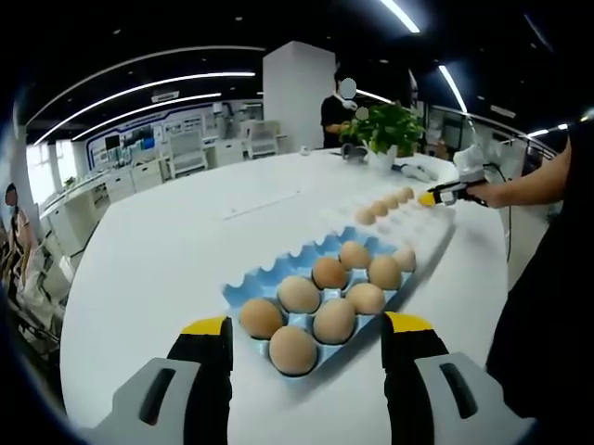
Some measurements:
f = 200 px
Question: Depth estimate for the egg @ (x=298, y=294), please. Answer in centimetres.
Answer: 19.4

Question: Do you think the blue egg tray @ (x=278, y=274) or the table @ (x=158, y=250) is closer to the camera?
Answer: blue egg tray

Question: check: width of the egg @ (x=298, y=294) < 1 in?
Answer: Nope.

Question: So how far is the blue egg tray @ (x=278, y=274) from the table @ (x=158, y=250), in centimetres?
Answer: 28.3

